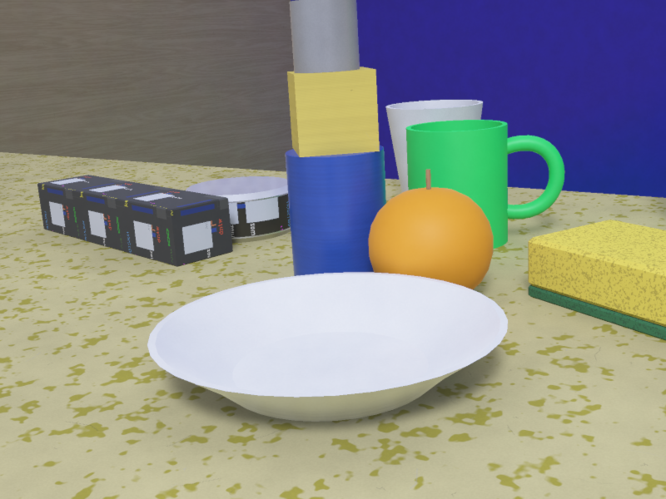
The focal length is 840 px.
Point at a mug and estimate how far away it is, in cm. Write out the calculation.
Pixel: (479, 166)
Edge pixels: (417, 124), (545, 211)
Size in the image = √((545 − 417)² + (211 − 124)²) = 155 px
Real size ≈ 10.4 cm
Depth = focal length × real size / size in the image = 840 × 10.4 / 155 = 56.4 cm
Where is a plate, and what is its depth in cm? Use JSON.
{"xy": [328, 342], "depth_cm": 38.4}
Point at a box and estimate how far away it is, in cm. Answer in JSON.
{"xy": [138, 218], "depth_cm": 56.5}
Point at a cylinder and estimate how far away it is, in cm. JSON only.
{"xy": [334, 209], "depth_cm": 45.1}
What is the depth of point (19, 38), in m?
3.345
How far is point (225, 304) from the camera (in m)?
0.396
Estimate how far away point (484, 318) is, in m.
0.355
